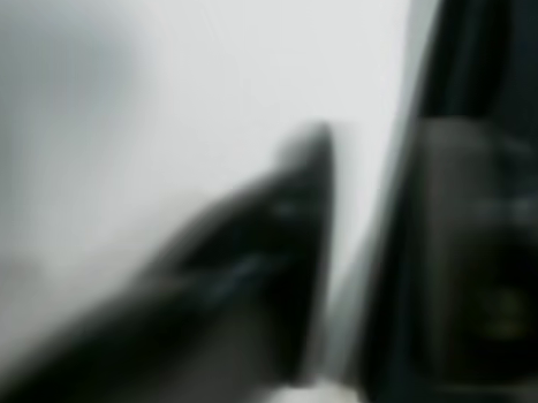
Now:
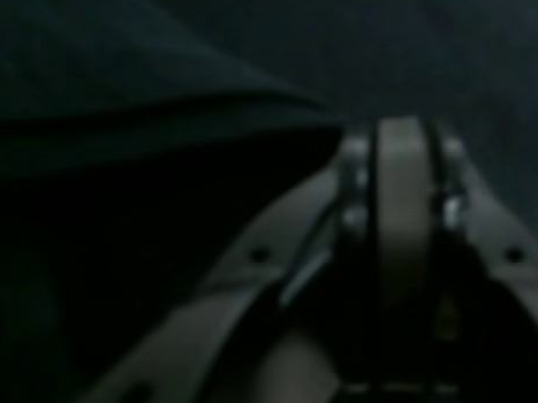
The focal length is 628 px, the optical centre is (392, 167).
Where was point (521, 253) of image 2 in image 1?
on the gripper
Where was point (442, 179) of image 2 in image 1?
on the gripper
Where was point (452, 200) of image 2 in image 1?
on the gripper
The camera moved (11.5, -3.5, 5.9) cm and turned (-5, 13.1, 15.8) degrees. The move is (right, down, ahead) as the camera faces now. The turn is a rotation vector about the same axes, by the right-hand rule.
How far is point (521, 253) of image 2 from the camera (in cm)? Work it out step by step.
Match in image 1: it moves with the camera, so can't triangulate
Depth by eye ≈ 8.8 cm
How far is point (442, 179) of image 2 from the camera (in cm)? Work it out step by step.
Match in image 1: it moves with the camera, so can't triangulate
Depth by eye ≈ 10.2 cm
